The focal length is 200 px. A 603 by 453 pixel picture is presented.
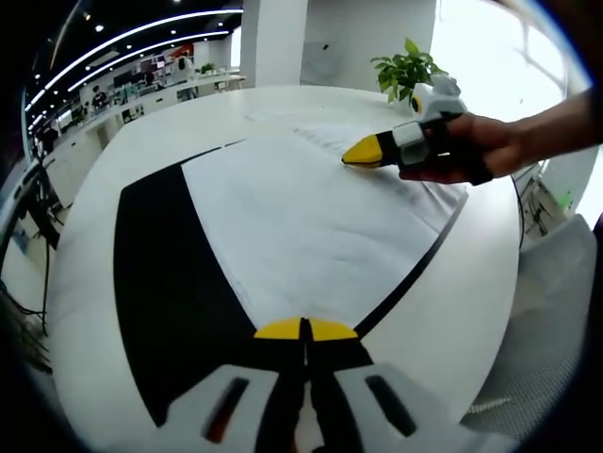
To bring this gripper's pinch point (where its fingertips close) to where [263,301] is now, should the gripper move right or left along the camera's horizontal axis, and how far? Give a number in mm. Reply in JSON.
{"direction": "left", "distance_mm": 32}

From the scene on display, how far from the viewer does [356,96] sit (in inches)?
32.72

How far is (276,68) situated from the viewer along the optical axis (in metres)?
2.12

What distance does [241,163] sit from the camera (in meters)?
0.25

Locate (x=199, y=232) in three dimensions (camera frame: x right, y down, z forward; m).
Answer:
(-0.097, 0.006, 0.167)

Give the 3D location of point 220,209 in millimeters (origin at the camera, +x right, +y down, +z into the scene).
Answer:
(-83, -16, 187)

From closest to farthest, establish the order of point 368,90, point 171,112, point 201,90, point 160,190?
point 160,190 → point 171,112 → point 368,90 → point 201,90

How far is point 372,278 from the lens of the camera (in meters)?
0.14

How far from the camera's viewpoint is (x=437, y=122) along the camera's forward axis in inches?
6.12

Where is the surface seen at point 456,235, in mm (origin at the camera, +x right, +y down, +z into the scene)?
(191, 11, 194)

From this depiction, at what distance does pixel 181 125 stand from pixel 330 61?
313.1 cm

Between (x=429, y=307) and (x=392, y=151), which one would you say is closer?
(x=429, y=307)

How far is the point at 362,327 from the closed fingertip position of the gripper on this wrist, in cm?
4.0

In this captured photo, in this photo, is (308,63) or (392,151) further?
(308,63)

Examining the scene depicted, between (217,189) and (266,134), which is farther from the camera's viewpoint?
(266,134)

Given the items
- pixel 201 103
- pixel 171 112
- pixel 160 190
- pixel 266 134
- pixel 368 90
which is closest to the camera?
pixel 160 190

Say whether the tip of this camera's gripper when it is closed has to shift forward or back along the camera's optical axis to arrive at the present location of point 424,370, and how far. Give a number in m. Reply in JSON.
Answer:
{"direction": "back", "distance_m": 0.019}

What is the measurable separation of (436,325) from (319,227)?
0.445 feet

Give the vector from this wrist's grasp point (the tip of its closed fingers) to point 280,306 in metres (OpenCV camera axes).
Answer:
(-0.020, -0.004, 0.012)

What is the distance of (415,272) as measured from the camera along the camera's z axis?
15.5 cm

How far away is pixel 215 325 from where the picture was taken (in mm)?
114

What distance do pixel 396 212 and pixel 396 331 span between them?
123mm

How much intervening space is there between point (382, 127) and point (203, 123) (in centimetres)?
45.4

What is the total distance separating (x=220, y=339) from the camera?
4.24 inches

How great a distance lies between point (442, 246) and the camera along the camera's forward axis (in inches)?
7.07

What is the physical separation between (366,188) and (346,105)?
55.4cm

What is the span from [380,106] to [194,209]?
0.87 metres
